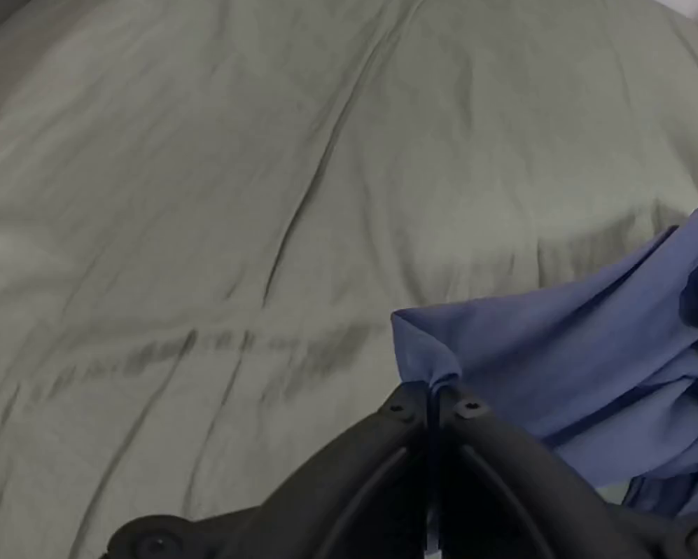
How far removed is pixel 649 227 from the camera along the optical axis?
25.0 cm

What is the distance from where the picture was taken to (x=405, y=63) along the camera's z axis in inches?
12.43

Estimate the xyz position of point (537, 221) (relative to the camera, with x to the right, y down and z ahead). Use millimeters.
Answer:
(126, -37, 244)

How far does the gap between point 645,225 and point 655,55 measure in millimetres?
417

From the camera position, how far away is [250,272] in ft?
0.715

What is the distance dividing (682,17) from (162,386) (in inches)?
48.03

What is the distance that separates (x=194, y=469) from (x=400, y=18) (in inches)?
16.77

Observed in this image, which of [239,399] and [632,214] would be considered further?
[632,214]

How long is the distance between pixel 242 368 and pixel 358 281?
0.076m

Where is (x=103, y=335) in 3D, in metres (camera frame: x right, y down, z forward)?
(-0.135, 0.034, 0.195)

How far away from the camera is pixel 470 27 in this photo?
1.189 feet

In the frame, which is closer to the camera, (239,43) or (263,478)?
(263,478)

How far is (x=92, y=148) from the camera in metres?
0.251

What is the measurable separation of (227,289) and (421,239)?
0.374 ft

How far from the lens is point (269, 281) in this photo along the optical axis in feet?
0.708

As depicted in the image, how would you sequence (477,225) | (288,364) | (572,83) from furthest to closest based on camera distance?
(572,83) > (477,225) > (288,364)

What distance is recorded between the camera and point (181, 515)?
0.525ft

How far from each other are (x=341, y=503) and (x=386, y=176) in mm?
217

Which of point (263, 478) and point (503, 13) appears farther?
point (503, 13)

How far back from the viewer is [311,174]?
0.250 meters

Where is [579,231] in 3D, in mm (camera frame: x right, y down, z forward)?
(159, -30, 243)

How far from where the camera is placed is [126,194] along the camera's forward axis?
0.236 m

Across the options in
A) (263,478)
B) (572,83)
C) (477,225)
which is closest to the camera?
(263,478)
